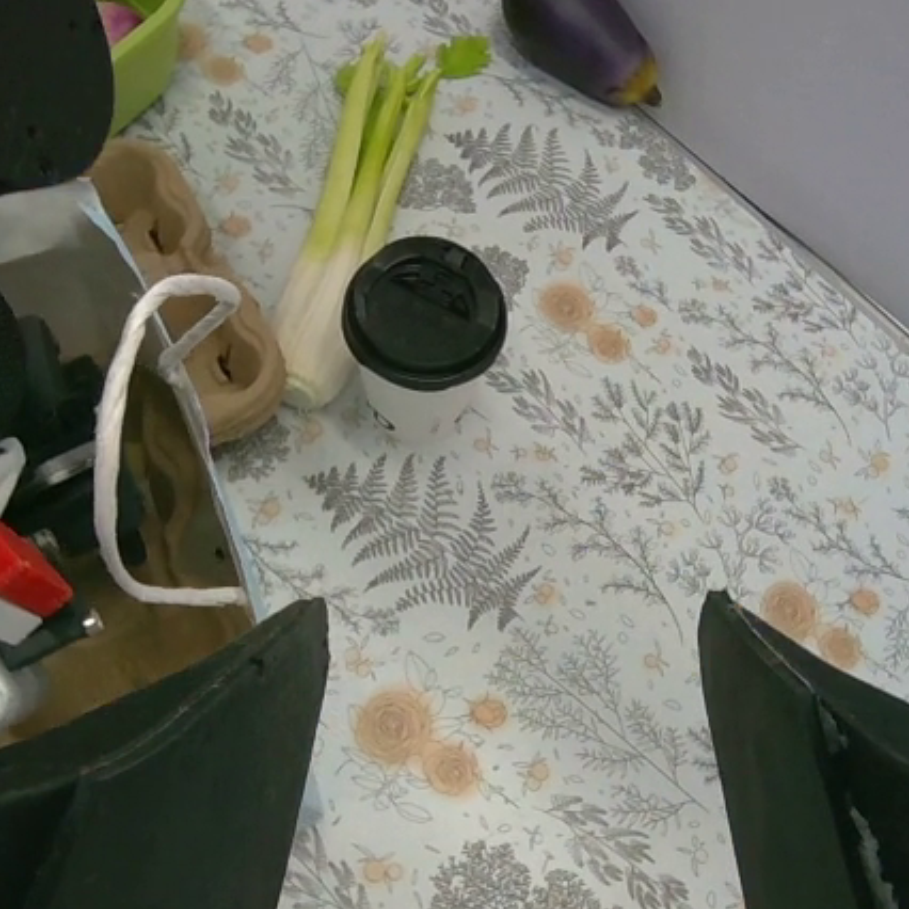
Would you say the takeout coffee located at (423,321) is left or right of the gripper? For the takeout coffee located at (423,321), it's left.
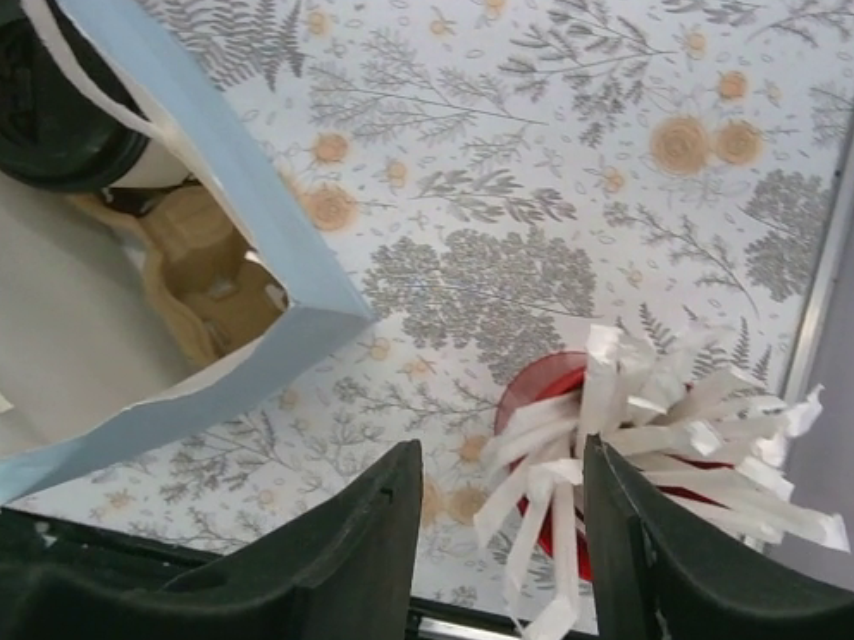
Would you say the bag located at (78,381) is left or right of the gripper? For the bag located at (78,381), it's left.
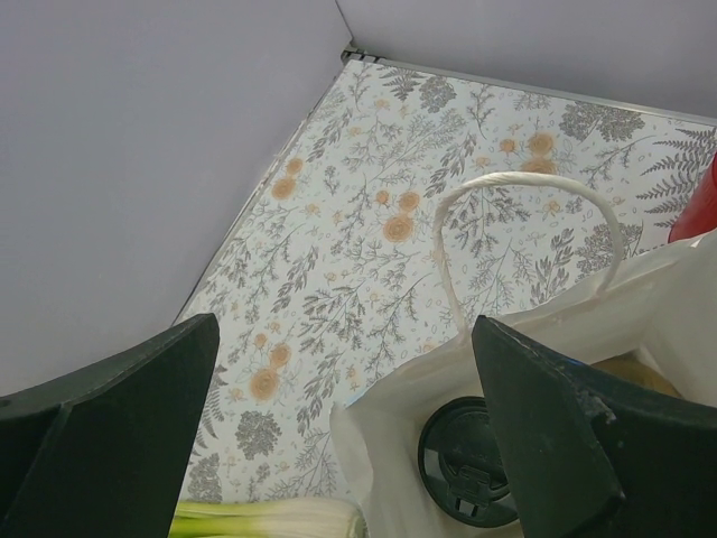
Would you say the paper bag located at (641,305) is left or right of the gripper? For the paper bag located at (641,305), it's right.
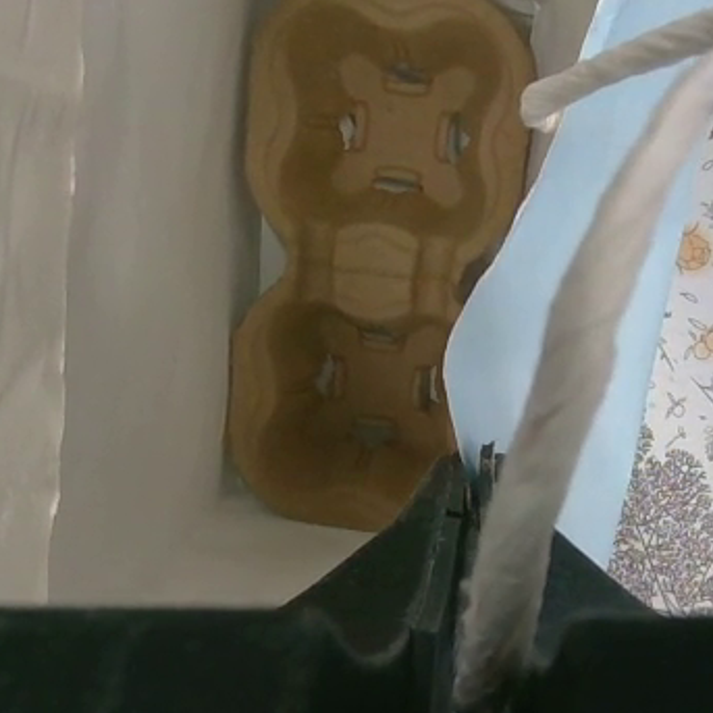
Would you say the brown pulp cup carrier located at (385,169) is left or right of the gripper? For the brown pulp cup carrier located at (385,169), it's left.
